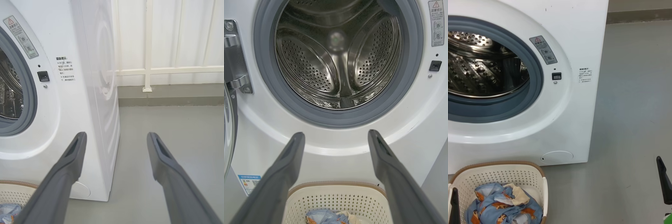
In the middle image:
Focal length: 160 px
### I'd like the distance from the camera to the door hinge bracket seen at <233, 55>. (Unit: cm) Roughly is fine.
28

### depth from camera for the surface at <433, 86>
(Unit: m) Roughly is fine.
0.34

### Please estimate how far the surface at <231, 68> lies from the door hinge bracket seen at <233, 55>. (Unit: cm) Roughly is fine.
2

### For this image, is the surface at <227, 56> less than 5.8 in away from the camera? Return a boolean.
False

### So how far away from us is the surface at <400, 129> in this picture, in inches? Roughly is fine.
16

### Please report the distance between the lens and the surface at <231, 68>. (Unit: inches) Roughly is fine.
11

